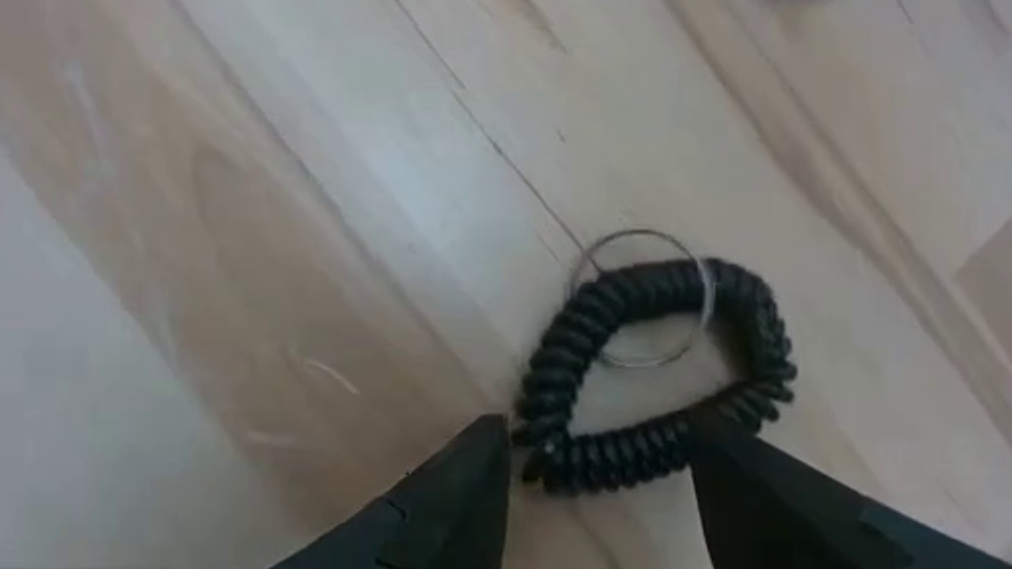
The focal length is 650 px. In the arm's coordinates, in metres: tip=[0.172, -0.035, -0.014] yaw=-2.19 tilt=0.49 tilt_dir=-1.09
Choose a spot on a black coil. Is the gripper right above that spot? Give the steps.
Black coil: pixel (602, 461)
Spot straight below the gripper: (602, 437)
Offset right in the picture ~ 0.000 m
Offset up in the picture ~ -0.004 m
Picture right, in the arm's axes = (cos(yaw), sin(yaw)) = (cos(-2.19), sin(-2.19)) = (-0.580, -0.814)
Picture up, in the arm's axes = (-sin(yaw), cos(yaw)) = (0.814, -0.580)
Move = offset right * picture right + offset up * picture up = 0.000 * (-0.580, -0.814) + (-0.004) * (0.814, -0.580) = (-0.003, 0.002) m
Goal = tip + move = (0.172, -0.035) + (-0.003, 0.002) = (0.169, -0.033) m
Distance to move = sqrt((-0.003)**2 + 0.002**2) = 0.004 m
Lined up (within 0.02 m)? 0.004 < 0.02, so yes
